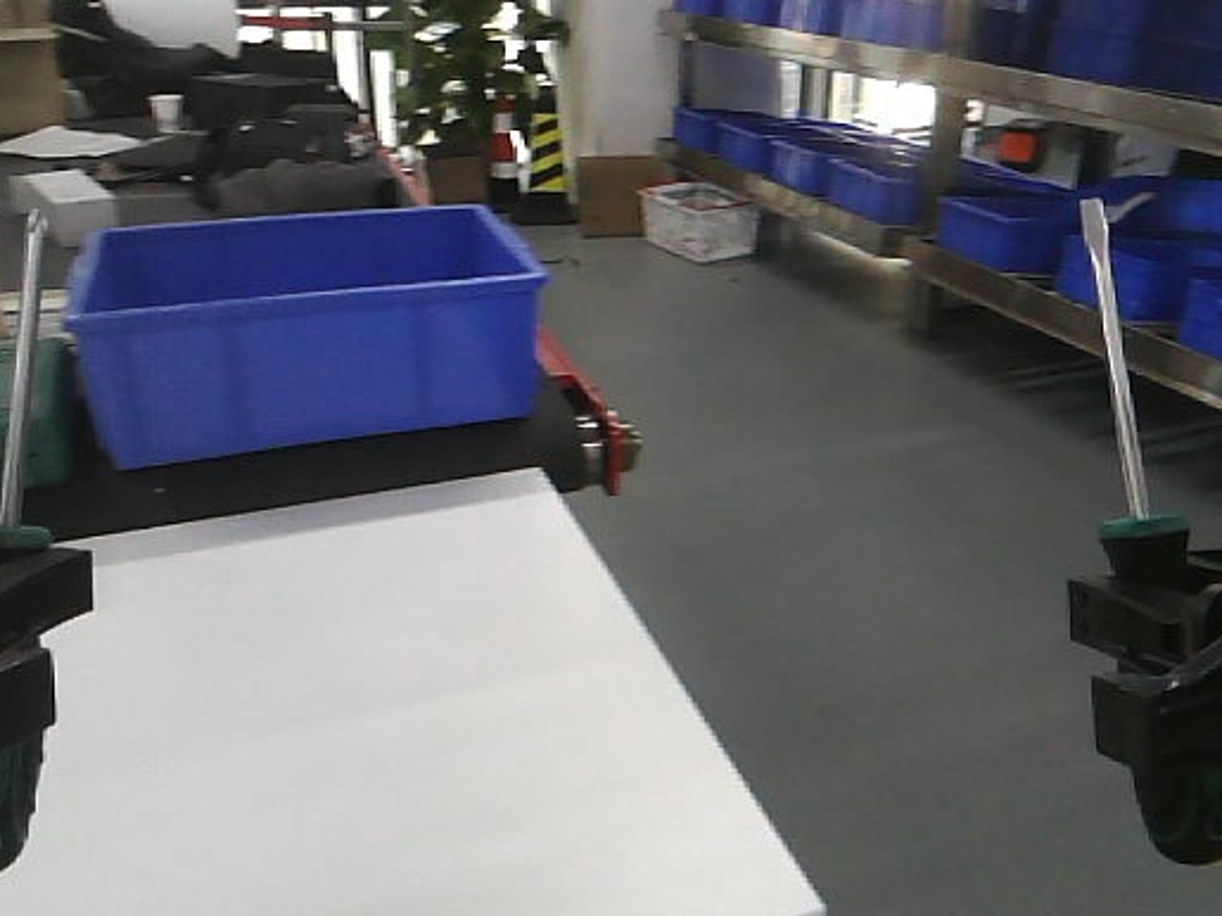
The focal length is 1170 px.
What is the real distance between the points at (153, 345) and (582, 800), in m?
0.675
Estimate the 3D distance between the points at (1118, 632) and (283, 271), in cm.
134.7
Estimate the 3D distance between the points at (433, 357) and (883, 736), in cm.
115.9
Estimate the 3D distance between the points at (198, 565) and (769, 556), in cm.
164.5
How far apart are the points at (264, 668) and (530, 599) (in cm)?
23.8
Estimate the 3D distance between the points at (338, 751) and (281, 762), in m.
0.042
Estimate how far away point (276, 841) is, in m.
0.803
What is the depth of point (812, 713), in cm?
208.3
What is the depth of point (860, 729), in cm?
209.4
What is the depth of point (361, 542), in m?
1.177
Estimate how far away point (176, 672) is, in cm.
98.5
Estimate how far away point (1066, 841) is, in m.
1.805
